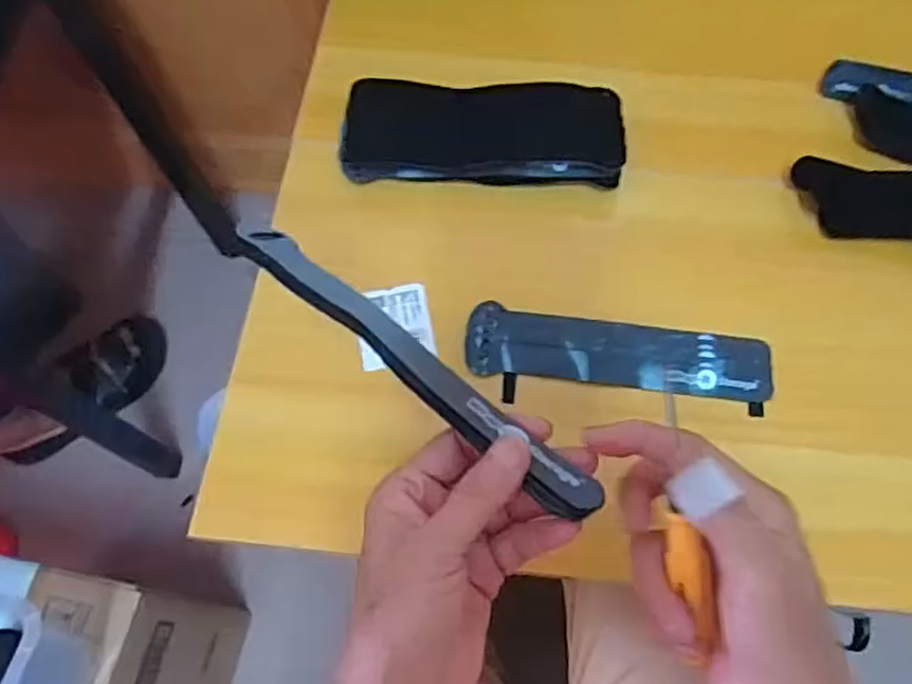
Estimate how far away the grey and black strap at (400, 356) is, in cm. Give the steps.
Edge pixels: (241, 234), (593, 513)
True size ≈ 18.8 cm
Apparent size = sqrt((593 - 241)^2 + (513 - 234)^2) = 449 px
Focal length ≈ 710 px
Distance = focal length * true size / apparent size = 710 * 18.8 / 449 = 29.7 cm
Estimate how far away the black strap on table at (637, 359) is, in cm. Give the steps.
Edge pixels: (463, 346), (773, 390)
True size ≈ 20.7 cm
Apparent size = sqrt((773 - 463)^2 + (390 - 346)^2) = 313 px
Distance = focal length * true size / apparent size = 710 * 20.7 / 313 = 47.0 cm
